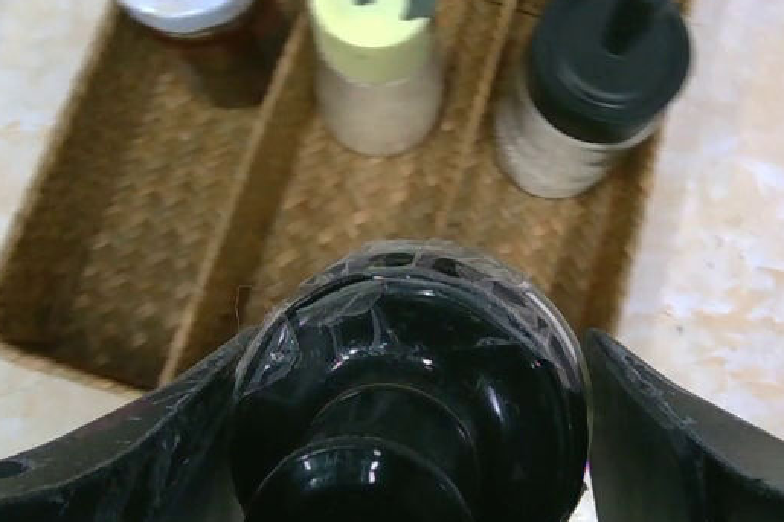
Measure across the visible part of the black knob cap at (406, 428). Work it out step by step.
Real size: about 5.9 cm
Opposite edges: (231, 428), (586, 428)
Size in the image = 586 - 231 = 355 px
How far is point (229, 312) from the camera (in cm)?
31.3
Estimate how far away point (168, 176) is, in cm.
33.8
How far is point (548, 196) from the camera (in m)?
0.341
